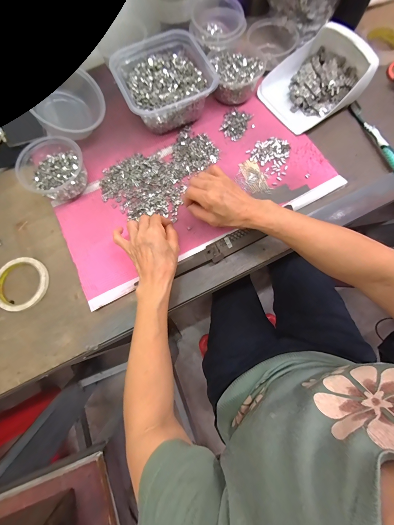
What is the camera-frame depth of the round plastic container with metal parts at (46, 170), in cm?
42.0
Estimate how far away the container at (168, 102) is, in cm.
44.4
